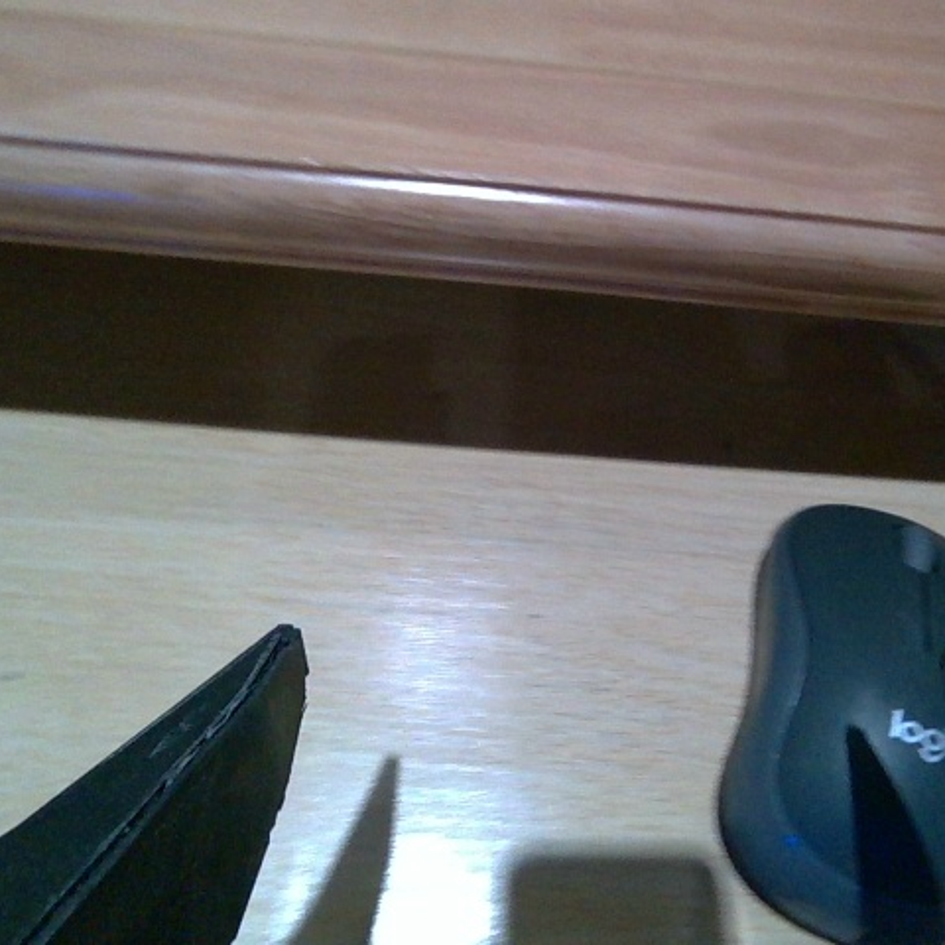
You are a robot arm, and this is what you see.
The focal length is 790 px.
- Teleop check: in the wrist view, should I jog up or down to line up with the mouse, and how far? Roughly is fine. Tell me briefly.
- About 5cm down.
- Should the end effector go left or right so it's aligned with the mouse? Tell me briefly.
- My answer: right.
